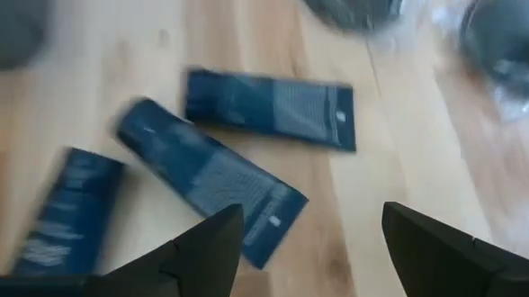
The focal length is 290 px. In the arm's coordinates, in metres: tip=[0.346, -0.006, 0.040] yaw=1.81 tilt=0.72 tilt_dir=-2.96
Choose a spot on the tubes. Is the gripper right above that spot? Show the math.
Tubes: at (211, 180)
Going straight down, the gripper lands at: (301, 238)
Gap right in the picture: about -0.051 m
Gap up in the picture: about 0.027 m
Picture right, in the arm's axes = (cos(yaw), sin(yaw)) = (cos(1.81), sin(1.81)) = (-0.237, 0.972)
Picture up, in the arm's axes = (-sin(yaw), cos(yaw)) = (-0.972, -0.237)
Move = gap right * picture right + gap up * picture up = -0.051 * (-0.237, 0.972) + 0.027 * (-0.972, -0.237) = (-0.014, -0.056) m
Goal = tip + move = (0.346, -0.006) + (-0.014, -0.056) = (0.332, -0.062) m
Length of the move = sqrt((-0.014)^2 + (-0.056)^2) = 0.058 m
Lined up (within 0.02 m)? 0.058 >= 0.02, so no
